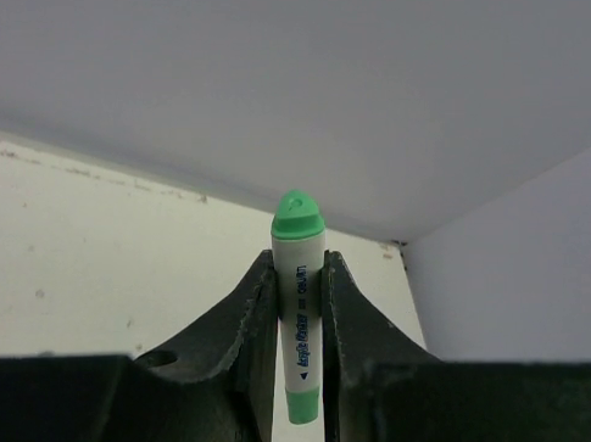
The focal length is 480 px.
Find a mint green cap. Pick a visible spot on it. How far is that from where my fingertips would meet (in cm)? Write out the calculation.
Where the fingertips would meet: pixel (309, 258), depth ≈ 14.8 cm
Mint green cap: pixel (299, 219), depth ≈ 11.7 cm
Forward = object depth - fingertip depth = 11.7 - 14.8 = -3.1 cm
Right of the fingertips ≈ -0.1 cm
Down from the fingertips ≈ -1.5 cm
Straight-line distance = sqrt(forward^2 + right^2 + down^2) = sqrt((-3.1)^2 + (-0.1)^2 + (-1.5)^2) = 3.4 cm
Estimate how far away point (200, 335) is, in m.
0.084
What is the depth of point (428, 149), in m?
0.703
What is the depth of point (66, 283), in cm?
46.4
